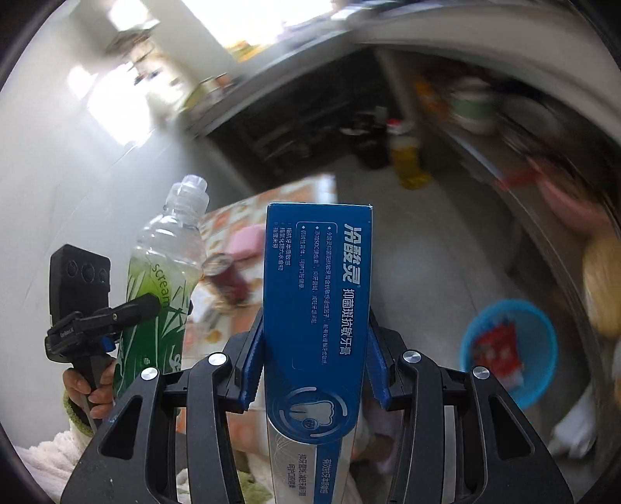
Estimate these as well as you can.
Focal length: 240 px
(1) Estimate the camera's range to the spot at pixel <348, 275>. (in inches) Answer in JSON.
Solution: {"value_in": 3.8}
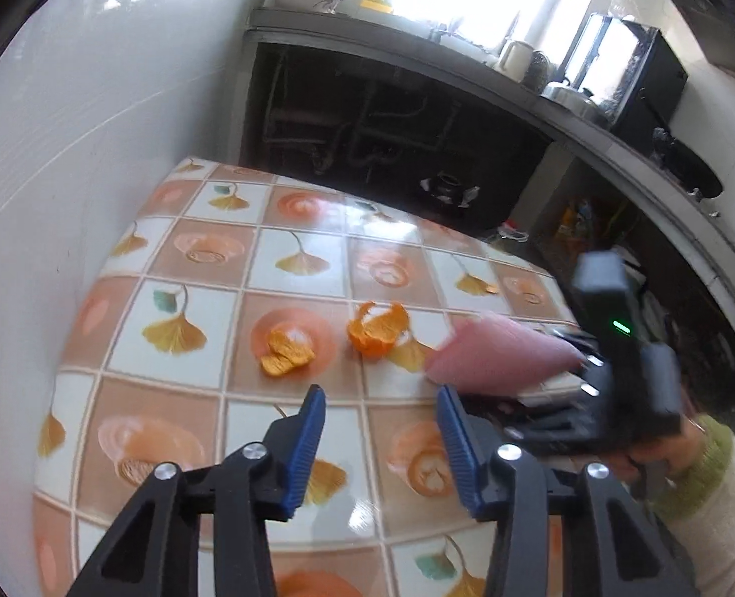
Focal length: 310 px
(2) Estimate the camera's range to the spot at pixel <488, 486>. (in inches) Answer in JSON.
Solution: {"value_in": 2.6}
